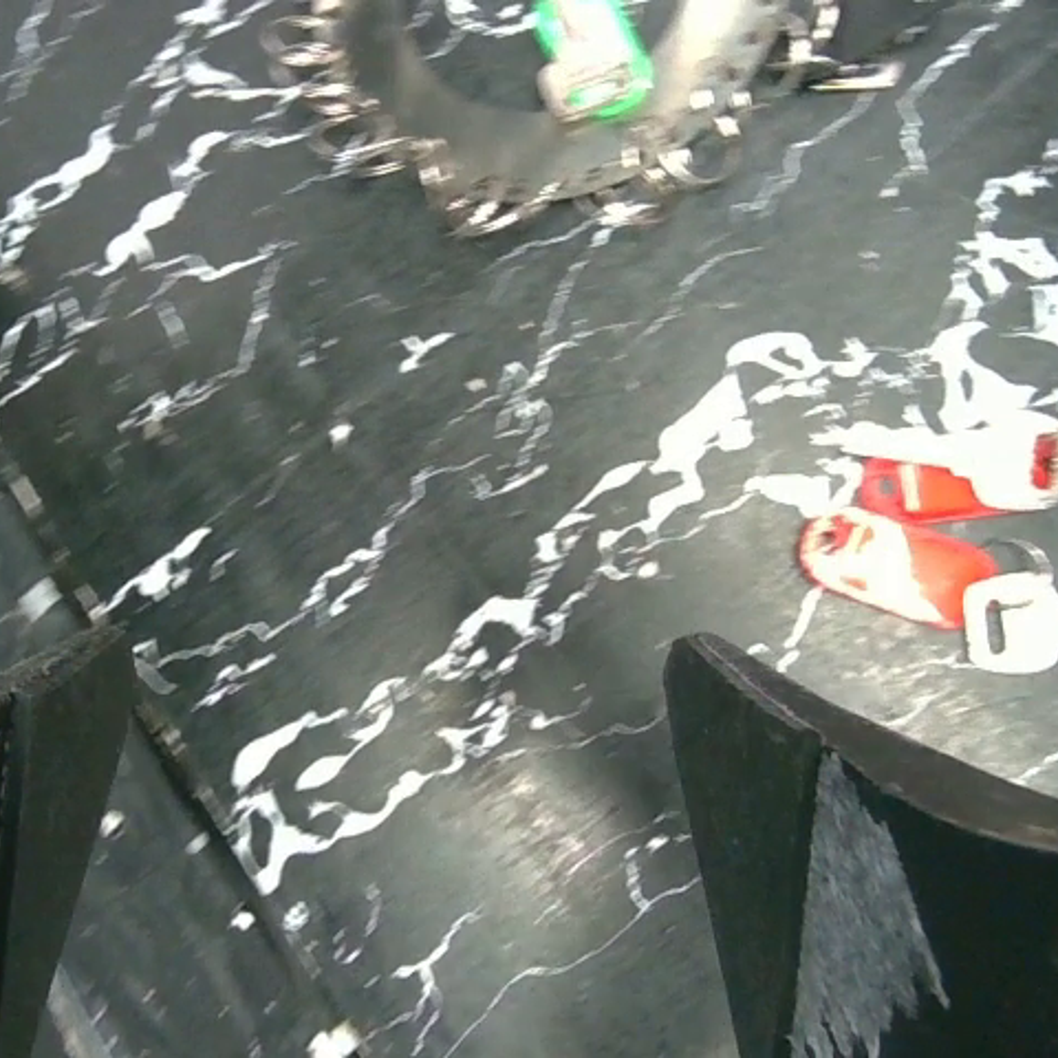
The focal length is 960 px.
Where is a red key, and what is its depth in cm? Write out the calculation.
Pixel: (900, 567)
Endpoints: (803, 534), (963, 590)
Size in pixels = sqrt((963 - 803)^2 + (590 - 534)^2) = 170 px
Physical size: about 4.1 cm
Depth = focal length * physical size / size in pixels = 960 * 4.1 / 170 = 23.2 cm
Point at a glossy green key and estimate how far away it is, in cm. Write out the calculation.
Pixel: (596, 76)
Endpoints: (548, 62), (648, 57)
Size in pixels = sqrt((648 - 548)^2 + (62 - 57)^2) = 100 px
Physical size: about 2.8 cm
Depth = focal length * physical size / size in pixels = 960 * 2.8 / 100 = 26.9 cm
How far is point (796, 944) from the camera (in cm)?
9.8
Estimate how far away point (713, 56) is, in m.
0.268
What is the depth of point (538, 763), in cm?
26.4
